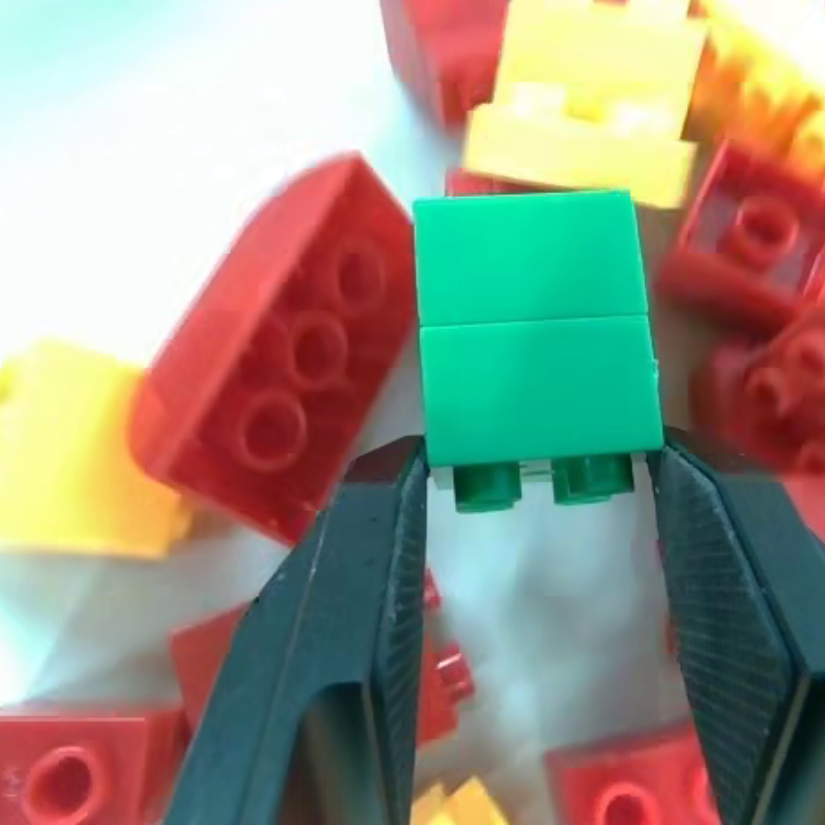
To pan the camera from the glossy red brick at column 256, row 397 toward the green block at column 502, row 258, which way should it not turn, left or right? left
In a horizontally flipped copy of this image, which side of the green block at column 502, row 258 would the glossy red brick at column 256, row 397 be on, left or right? right
Treating the picture as a map oriented with north at the top, which is further south: the green block at column 502, row 258 or the glossy red brick at column 256, row 397? the glossy red brick
